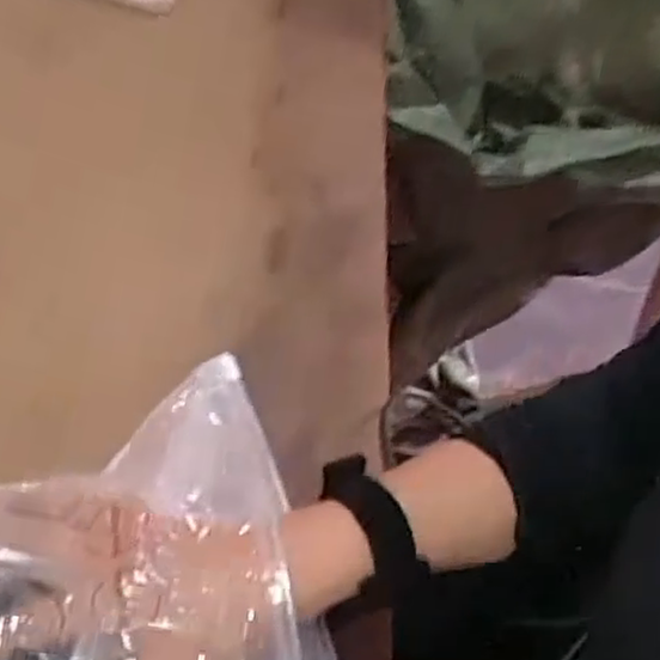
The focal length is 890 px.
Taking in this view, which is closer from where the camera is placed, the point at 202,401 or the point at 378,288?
the point at 202,401

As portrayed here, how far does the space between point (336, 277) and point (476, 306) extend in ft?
1.68

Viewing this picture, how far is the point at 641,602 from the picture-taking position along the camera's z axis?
420 mm

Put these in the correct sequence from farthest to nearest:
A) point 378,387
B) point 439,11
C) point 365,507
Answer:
point 439,11 → point 378,387 → point 365,507

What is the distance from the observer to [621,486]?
0.42 metres

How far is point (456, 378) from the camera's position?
3.953 ft

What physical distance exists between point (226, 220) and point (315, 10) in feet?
0.64

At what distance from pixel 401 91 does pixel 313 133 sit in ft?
0.44

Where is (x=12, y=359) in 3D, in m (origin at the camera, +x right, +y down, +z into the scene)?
(-0.215, 0.021, 0.615)

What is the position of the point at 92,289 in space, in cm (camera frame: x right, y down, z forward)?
(-16.0, -2.5, 61.8)

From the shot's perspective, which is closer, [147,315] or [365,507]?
[365,507]

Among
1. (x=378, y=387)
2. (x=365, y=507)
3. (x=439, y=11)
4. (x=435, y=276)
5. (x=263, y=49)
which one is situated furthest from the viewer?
(x=435, y=276)

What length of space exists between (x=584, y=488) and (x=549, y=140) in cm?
43.1

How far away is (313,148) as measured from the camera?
675 millimetres

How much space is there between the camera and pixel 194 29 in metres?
0.70

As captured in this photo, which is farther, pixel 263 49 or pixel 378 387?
pixel 263 49

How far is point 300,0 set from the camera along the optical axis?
718 millimetres

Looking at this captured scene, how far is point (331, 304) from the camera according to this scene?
0.59 meters

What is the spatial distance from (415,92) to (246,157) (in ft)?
0.65

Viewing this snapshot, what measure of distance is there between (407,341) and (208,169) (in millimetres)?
505

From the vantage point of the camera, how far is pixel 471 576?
431 mm

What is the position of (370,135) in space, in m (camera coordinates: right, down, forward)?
(0.031, -0.143, 0.682)

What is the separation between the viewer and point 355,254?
1.973 feet
